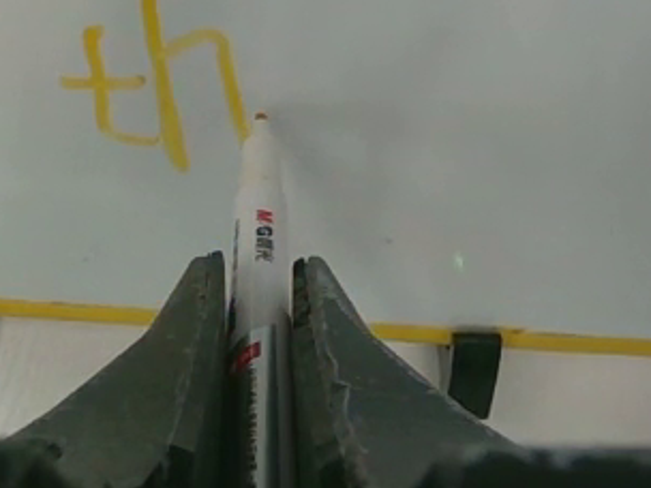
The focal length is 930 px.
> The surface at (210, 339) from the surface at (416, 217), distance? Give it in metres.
0.136 metres.
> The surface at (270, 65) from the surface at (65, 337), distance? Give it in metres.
0.119 metres.
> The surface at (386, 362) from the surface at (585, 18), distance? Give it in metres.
0.127 metres.
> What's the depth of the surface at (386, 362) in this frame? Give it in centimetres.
10.2 centimetres.
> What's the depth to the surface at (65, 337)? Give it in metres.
0.280 metres.
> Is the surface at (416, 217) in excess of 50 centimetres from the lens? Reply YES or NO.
NO.
